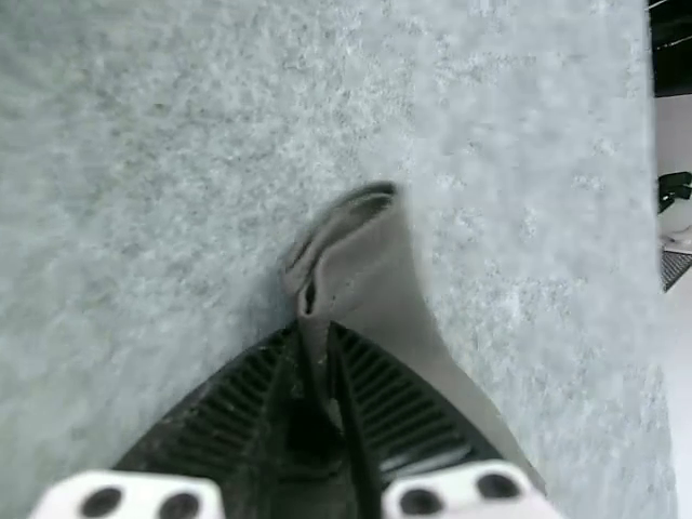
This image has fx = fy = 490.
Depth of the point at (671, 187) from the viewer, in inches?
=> 36.8 inches
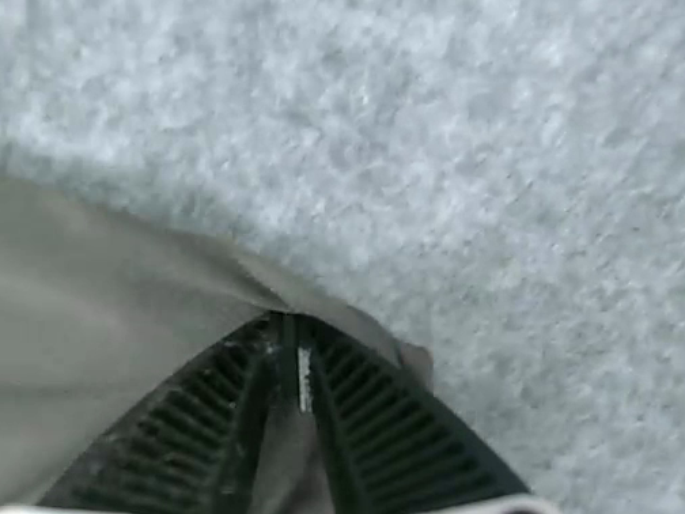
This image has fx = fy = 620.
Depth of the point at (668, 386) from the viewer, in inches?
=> 5.4 inches
